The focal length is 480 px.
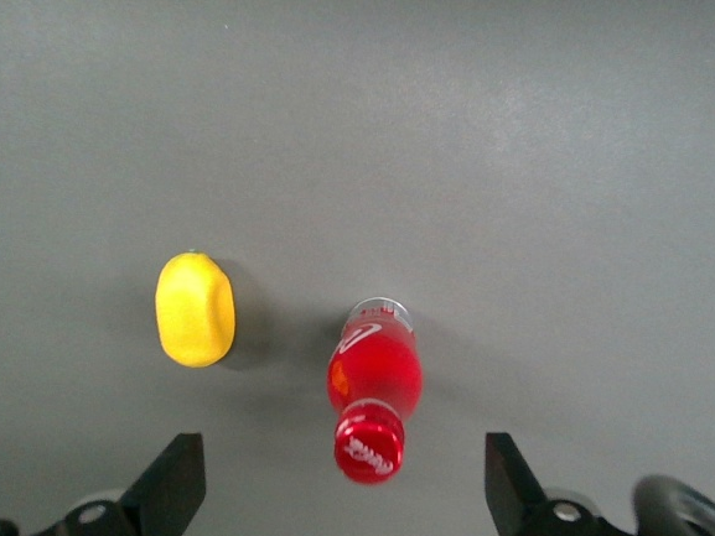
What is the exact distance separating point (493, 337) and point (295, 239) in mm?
162

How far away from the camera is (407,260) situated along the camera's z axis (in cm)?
34.5

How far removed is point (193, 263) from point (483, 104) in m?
0.224

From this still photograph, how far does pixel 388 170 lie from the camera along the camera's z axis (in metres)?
0.337

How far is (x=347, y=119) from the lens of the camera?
0.335m

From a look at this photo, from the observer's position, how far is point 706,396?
34.7cm

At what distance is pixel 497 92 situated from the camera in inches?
12.89

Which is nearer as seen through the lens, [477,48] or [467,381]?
[477,48]

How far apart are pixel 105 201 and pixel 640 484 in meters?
0.456

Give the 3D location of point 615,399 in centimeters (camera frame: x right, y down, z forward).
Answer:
(19.4, 9.9, 35.0)

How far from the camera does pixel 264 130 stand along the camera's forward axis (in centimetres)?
33.8

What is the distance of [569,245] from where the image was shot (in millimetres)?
338

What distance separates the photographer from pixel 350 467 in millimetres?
171

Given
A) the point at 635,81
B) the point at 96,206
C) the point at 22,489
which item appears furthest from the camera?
the point at 22,489

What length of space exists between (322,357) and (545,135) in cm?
22.5

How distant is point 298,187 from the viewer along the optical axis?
34.2 cm

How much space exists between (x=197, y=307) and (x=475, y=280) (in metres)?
0.192

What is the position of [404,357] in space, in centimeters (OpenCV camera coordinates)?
(2.3, 4.4, 23.2)

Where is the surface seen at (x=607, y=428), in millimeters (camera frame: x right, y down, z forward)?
(190, 123, 353)

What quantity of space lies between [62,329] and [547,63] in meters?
0.402

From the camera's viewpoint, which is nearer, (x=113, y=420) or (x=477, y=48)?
(x=477, y=48)

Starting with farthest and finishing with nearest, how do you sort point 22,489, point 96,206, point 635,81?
point 22,489 → point 96,206 → point 635,81

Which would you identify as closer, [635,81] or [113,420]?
[635,81]
